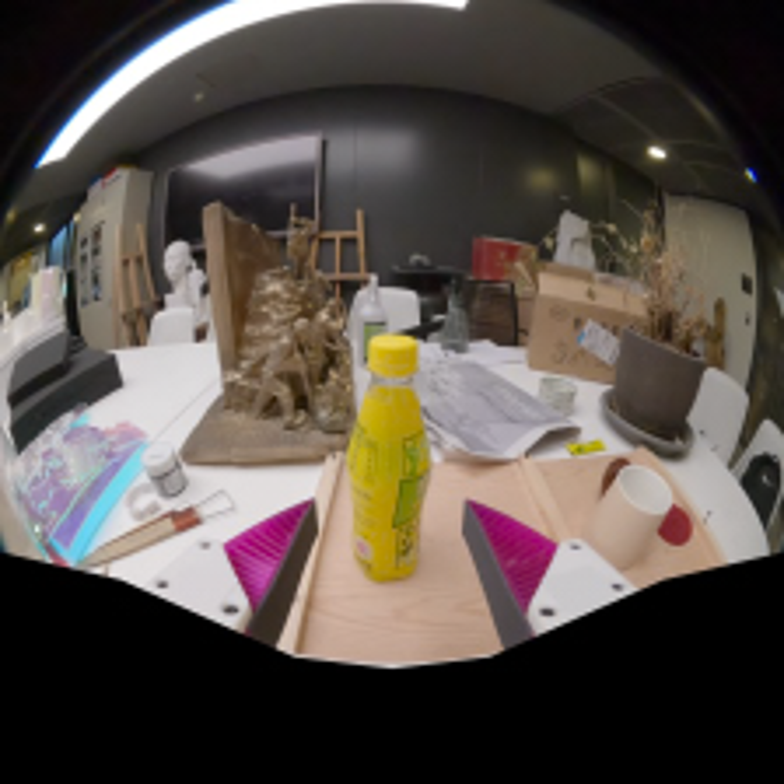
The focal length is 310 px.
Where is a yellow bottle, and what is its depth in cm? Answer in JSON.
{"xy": [390, 446], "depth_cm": 19.1}
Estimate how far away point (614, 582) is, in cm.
6.3
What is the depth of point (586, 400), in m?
0.629
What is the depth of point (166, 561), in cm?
22.7
